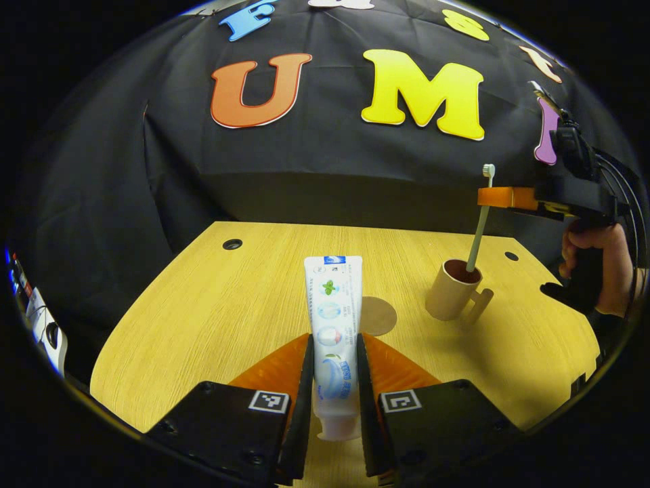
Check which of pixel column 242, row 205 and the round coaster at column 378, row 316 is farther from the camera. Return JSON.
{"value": "pixel column 242, row 205"}
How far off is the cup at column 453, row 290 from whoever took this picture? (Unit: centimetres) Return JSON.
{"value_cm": 27.5}
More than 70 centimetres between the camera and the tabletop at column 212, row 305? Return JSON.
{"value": false}
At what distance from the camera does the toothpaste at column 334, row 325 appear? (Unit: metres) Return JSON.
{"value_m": 0.129}
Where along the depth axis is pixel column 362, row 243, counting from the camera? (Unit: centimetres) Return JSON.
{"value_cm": 53.0}
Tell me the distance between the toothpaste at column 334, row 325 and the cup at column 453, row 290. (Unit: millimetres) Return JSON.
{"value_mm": 236}
